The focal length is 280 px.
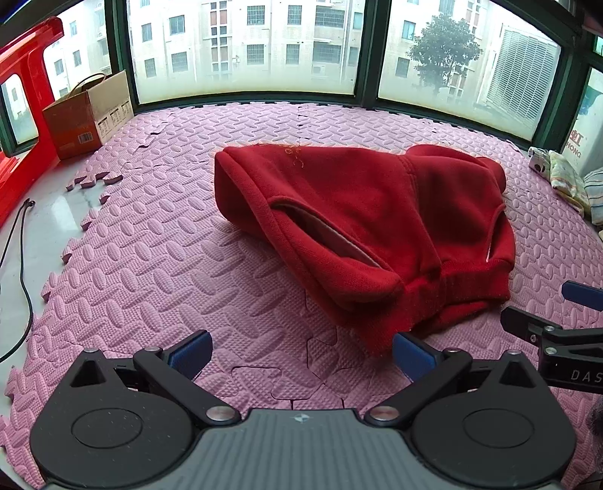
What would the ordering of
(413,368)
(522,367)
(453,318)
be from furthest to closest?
(453,318)
(413,368)
(522,367)

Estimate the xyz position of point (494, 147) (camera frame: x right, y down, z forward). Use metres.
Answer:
(0.471, -0.290, 0.525)

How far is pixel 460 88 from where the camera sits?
0.549 m

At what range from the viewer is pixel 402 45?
482 millimetres

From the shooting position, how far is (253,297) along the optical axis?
223mm

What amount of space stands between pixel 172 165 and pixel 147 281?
220mm

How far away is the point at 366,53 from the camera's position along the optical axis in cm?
49.0

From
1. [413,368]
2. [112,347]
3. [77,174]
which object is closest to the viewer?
[413,368]

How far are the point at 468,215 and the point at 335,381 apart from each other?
19.9 cm

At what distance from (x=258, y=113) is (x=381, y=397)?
533mm

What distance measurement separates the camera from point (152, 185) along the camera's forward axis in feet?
1.087

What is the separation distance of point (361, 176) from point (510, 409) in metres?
0.211

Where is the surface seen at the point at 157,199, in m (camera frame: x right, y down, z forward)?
(-0.182, -0.083, 0.310)

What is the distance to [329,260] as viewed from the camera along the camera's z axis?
163 millimetres

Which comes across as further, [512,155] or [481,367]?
[512,155]

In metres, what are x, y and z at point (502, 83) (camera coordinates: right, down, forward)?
(0.562, -0.513, 0.509)

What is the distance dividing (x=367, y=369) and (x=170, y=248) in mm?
211

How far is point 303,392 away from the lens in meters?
0.175

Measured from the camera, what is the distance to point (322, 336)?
20.5 centimetres

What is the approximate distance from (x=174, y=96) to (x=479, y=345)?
2.602ft

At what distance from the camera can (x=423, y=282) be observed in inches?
7.71

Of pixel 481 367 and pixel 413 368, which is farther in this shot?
pixel 413 368

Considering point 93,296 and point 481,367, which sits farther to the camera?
point 93,296
